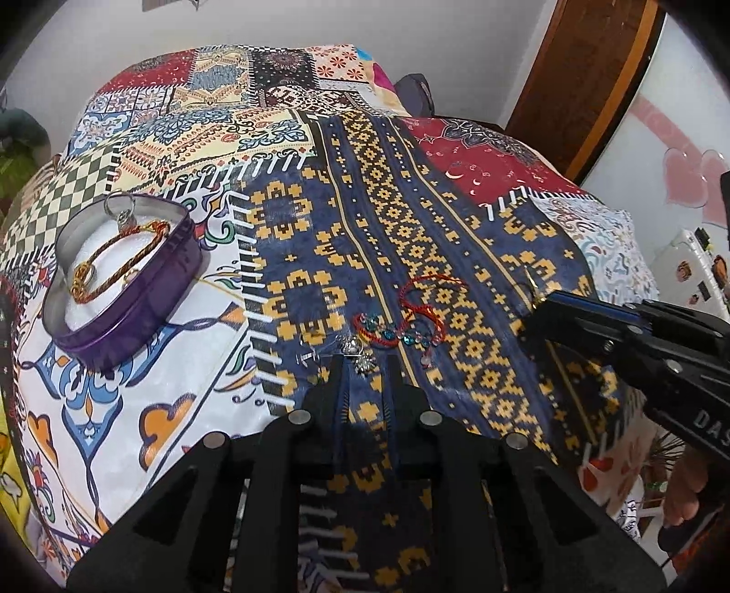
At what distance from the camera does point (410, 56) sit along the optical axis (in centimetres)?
113.2

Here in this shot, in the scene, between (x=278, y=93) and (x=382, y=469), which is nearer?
(x=382, y=469)

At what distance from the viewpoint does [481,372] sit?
0.129 meters

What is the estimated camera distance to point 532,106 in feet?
4.448

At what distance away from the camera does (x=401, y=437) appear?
2.94 inches

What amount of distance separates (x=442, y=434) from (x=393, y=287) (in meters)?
0.096

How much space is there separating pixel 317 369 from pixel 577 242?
16.3 centimetres

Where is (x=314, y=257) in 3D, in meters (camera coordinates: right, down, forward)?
(-0.030, -0.021, 0.158)

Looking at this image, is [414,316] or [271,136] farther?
[271,136]

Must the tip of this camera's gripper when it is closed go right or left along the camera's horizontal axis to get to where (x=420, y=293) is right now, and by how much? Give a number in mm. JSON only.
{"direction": "right", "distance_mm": 31}

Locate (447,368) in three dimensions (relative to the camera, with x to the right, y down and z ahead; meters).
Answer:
(0.041, 0.037, 0.134)

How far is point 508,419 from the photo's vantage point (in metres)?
0.117

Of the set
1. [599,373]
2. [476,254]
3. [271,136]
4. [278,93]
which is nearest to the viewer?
[599,373]

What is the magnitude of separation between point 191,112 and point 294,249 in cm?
20.3

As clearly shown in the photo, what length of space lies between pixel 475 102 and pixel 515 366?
209.7 centimetres

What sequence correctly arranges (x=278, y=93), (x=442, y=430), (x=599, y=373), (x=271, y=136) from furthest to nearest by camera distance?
(x=278, y=93) → (x=271, y=136) → (x=599, y=373) → (x=442, y=430)

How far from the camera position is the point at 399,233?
0.182m

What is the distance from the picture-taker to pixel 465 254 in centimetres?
15.8

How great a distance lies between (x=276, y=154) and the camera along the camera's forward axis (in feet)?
0.551

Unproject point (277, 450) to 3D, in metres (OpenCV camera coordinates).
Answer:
(-0.024, 0.041, 0.063)

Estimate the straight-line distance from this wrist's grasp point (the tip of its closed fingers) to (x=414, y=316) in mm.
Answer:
40

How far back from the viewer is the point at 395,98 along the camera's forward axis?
1.901ft

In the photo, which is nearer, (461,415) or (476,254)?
(461,415)

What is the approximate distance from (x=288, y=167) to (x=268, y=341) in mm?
118

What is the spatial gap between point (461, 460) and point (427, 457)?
0.034 feet

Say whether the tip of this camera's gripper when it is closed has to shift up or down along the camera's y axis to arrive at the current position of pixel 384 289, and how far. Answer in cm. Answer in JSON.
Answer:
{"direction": "up", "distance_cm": 3.7}

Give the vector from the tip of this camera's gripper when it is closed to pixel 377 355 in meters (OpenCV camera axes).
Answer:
(0.005, -0.006, 0.001)
